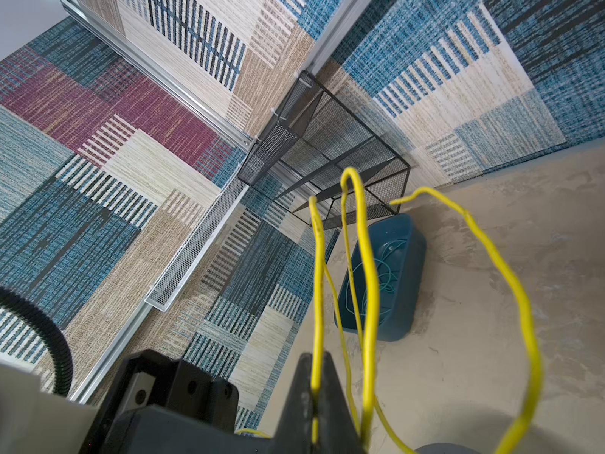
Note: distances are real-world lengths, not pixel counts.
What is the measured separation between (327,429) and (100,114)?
87.8 centimetres

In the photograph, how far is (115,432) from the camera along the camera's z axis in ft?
0.368

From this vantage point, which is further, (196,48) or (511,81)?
(196,48)

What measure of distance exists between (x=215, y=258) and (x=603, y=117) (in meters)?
0.840

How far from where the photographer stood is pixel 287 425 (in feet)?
0.209

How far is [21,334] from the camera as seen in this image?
571 mm

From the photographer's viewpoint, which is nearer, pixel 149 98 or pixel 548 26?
pixel 548 26

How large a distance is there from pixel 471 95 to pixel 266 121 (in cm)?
49.2

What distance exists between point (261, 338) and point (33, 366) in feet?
1.626

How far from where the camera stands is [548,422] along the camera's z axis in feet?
0.824

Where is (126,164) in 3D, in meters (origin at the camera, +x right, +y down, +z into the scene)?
(-0.462, -0.154, 0.697)

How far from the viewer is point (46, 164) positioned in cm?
62.5

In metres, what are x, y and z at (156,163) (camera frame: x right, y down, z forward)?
(-0.404, -0.165, 0.729)

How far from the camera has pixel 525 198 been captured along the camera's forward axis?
1.296 ft

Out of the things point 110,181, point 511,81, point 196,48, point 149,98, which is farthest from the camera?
point 149,98

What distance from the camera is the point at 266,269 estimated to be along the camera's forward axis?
0.824 metres

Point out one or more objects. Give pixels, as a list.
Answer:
- green cord (383, 271)

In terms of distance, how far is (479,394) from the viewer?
1.023 feet
